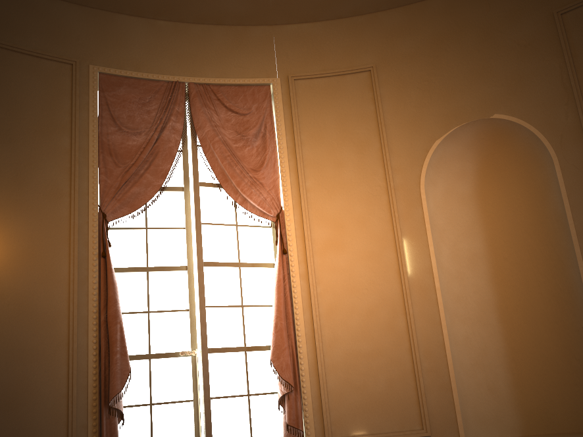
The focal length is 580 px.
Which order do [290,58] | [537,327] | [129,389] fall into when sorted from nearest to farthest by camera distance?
[129,389] → [537,327] → [290,58]

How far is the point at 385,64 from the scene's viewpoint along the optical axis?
4.66m

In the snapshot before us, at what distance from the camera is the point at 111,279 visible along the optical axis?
3.78m

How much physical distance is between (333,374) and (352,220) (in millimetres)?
1126

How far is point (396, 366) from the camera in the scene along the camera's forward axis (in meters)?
3.95

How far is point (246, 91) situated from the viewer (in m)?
4.67

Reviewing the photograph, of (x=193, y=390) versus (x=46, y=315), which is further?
(x=193, y=390)

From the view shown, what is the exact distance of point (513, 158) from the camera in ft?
14.6

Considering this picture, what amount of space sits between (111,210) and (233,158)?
98 cm

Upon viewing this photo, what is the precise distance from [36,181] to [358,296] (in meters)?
2.29

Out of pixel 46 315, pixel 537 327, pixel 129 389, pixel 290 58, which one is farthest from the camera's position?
pixel 290 58

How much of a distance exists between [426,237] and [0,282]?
9.19 ft

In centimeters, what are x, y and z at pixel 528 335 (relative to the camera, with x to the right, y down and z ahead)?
(173, 86, 419)

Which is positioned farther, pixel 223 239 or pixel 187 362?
pixel 223 239

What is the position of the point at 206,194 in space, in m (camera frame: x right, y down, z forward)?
(-0.63, -0.18, 4.42)

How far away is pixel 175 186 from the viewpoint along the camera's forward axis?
448 cm

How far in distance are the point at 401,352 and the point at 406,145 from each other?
61.0 inches

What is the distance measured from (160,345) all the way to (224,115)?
5.91 ft

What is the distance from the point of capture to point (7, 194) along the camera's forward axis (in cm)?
374

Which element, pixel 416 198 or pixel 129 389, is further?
pixel 416 198

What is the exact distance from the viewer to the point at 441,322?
13.1ft

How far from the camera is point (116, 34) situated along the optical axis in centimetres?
451

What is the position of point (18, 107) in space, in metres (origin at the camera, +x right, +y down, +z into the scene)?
(-1.81, -0.73, 3.96)
